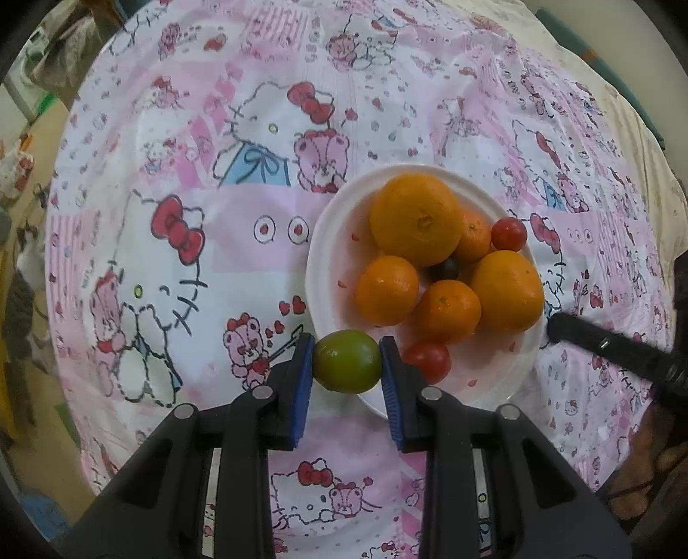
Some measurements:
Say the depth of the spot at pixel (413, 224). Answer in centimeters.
14.8
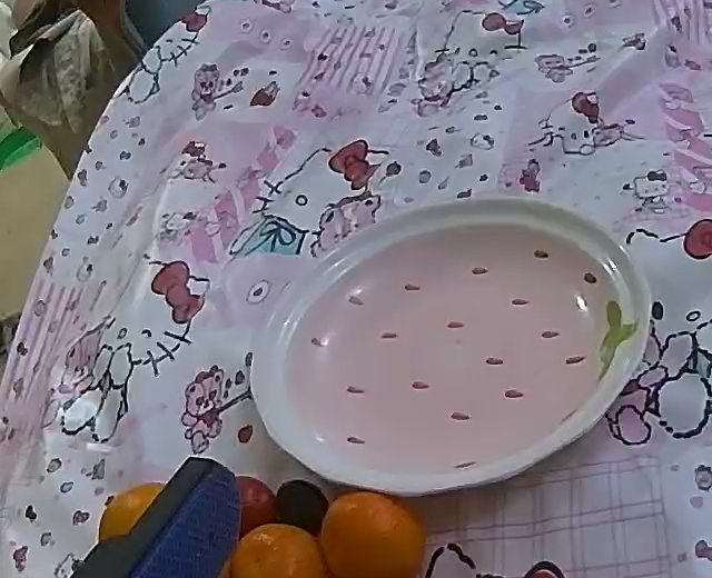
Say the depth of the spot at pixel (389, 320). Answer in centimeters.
37.9
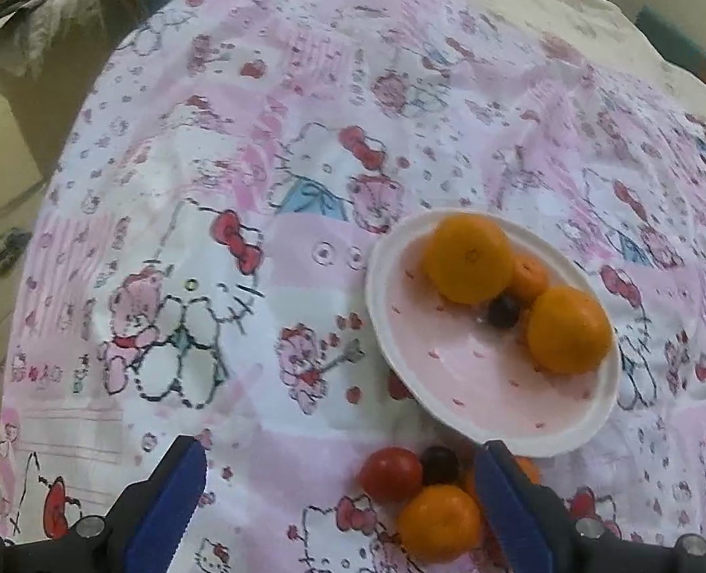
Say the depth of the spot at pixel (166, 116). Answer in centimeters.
32.0
